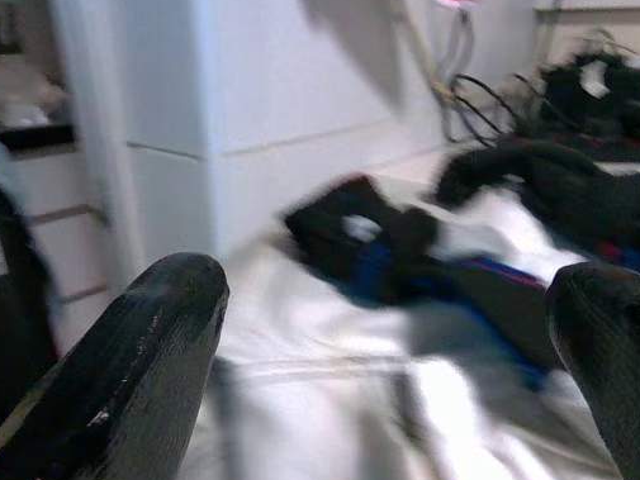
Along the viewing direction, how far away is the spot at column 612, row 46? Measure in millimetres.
The camera is 834 mm from the spot at column 612, row 46.

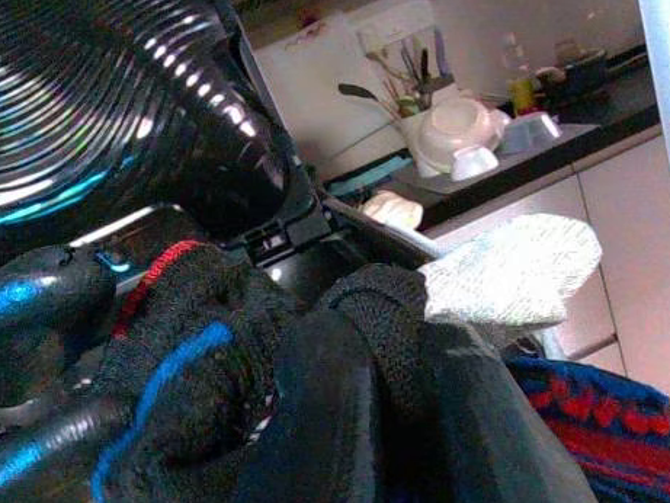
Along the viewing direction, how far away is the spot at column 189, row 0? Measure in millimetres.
The camera is 567 mm from the spot at column 189, row 0.

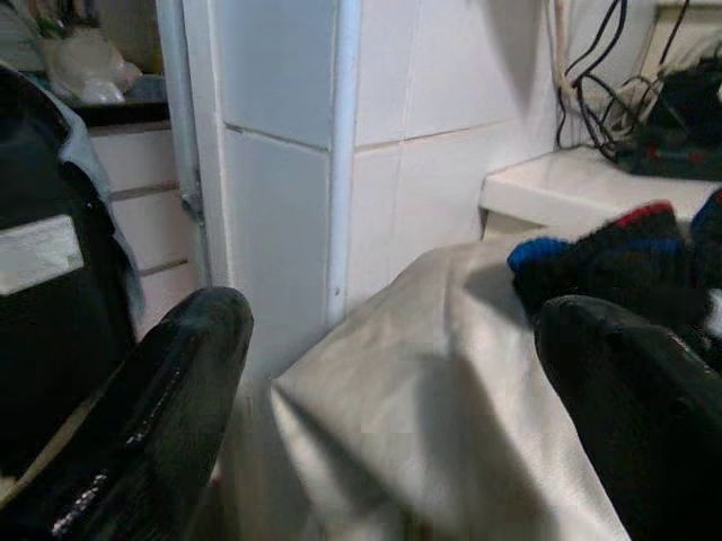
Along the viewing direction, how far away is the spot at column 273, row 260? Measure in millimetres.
The camera is 377 mm from the spot at column 273, row 260.

